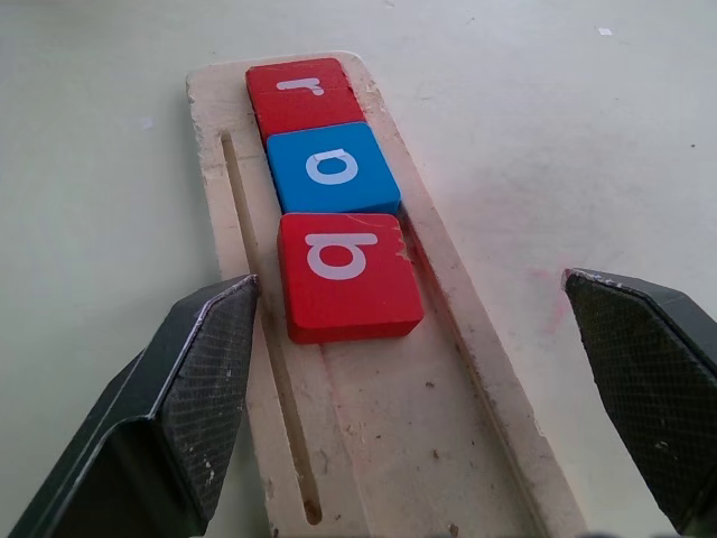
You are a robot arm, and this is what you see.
From where this photo was taken, how far away is the point at (242, 302)?

It's about 9.2 centimetres away.

Less than 4.5 centimetres between the lens and the point at (83, 363)? Write 1 for yes and 0 for no.

0

Give me the direct distance from the point at (424, 241) to the point at (435, 261).

I get 0.7 centimetres.

What depth does the camera see the point at (67, 415) at?

Roughly 9.3 centimetres.

What's the depth to the point at (286, 430)?

Around 9.3 centimetres.

Need depth of the point at (435, 261) from the camera.

It's roughly 11.3 centimetres from the lens.

Depth reading at the point at (424, 241)?

11.7 centimetres or so.

Tell me the distance from the viewpoint to the point at (484, 263).

Its depth is about 12.3 centimetres.

